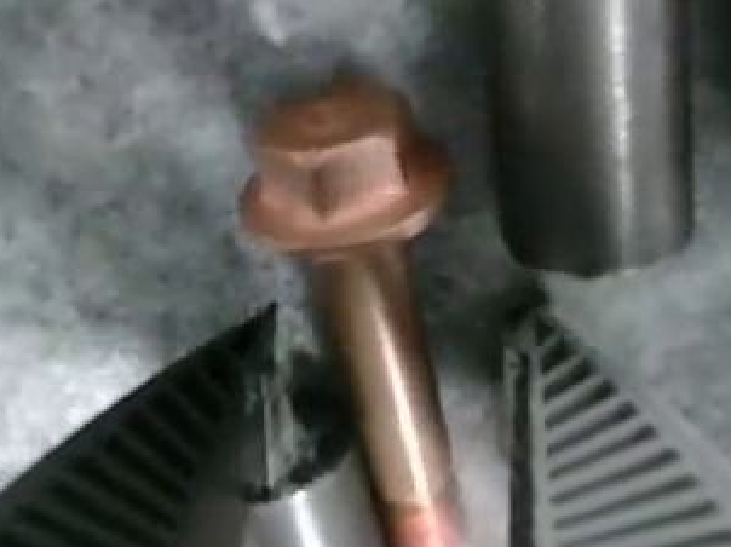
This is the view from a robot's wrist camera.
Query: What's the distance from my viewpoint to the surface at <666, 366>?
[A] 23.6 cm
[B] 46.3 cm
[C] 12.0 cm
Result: C
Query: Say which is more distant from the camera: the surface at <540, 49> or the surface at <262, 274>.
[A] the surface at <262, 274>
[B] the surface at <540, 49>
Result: A
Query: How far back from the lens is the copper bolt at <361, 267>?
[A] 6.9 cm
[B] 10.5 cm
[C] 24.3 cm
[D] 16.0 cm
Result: B
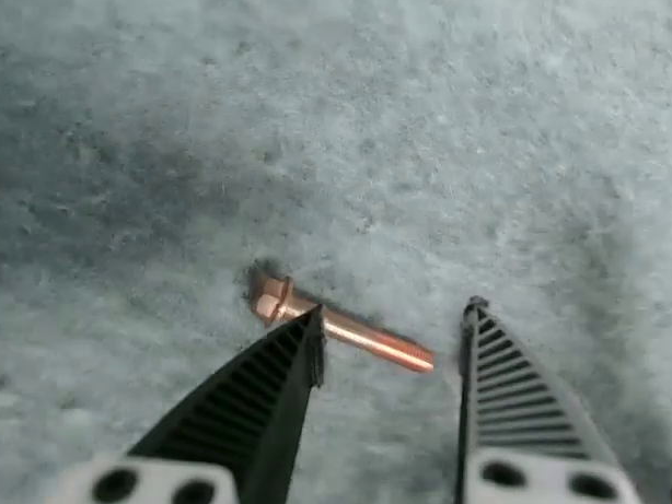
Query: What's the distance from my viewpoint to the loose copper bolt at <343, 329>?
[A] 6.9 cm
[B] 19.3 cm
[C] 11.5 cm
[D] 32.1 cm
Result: B
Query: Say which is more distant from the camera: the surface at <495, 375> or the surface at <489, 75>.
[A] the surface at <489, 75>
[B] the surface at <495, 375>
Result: A
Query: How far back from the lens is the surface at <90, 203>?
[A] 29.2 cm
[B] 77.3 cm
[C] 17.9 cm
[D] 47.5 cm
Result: C
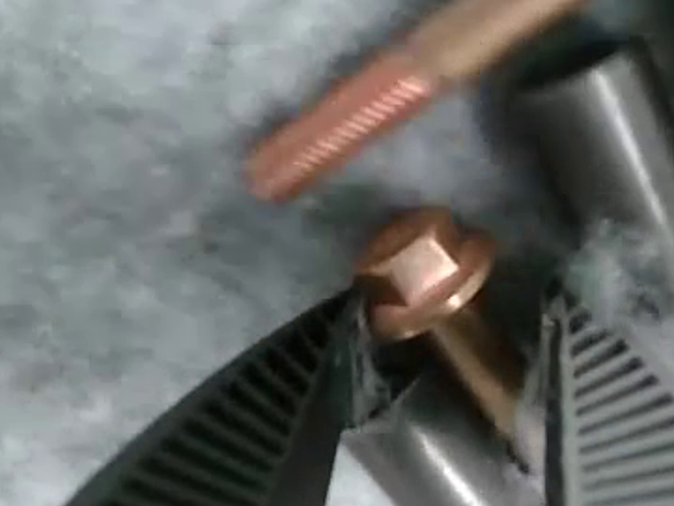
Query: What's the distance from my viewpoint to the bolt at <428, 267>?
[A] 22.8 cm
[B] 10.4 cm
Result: B
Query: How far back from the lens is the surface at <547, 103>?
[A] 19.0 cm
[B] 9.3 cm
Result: B
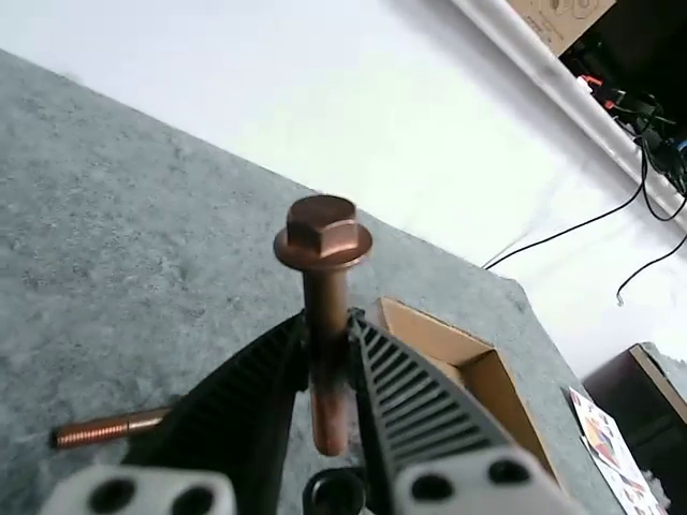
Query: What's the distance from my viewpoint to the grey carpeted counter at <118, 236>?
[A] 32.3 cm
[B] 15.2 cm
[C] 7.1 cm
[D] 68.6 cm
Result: A
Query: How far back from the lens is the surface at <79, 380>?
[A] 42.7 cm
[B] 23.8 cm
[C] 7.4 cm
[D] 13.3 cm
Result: B
